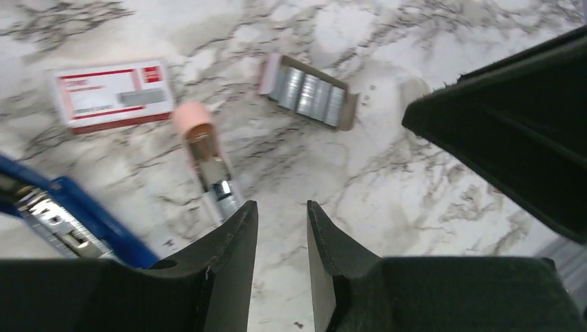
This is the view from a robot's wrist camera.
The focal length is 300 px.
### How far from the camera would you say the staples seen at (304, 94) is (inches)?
Approximately 10.0 in

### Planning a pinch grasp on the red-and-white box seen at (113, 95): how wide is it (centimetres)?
Approximately 3.9 cm

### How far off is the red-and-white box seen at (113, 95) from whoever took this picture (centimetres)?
Approximately 19.4 cm

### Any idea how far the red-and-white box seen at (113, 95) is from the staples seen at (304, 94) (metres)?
Approximately 0.141 m

